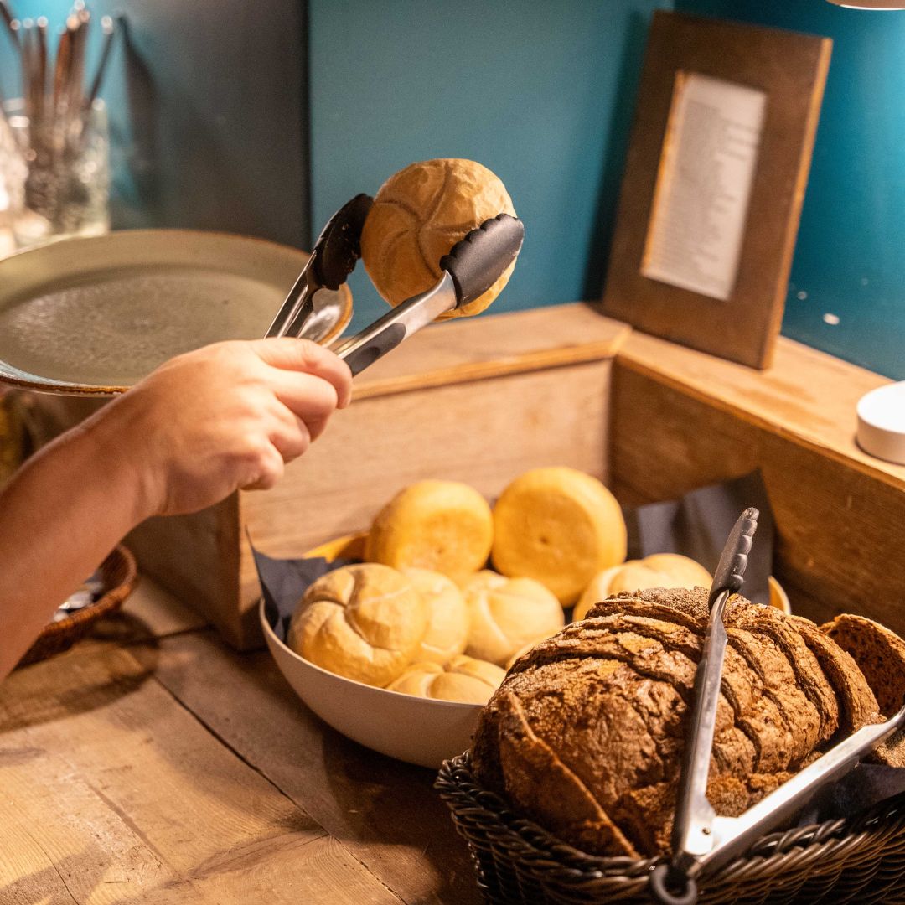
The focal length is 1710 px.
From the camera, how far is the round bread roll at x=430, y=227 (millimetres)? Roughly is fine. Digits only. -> 952
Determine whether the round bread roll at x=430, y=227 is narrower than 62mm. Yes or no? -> No
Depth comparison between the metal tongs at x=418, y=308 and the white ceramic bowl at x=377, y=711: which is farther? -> white ceramic bowl
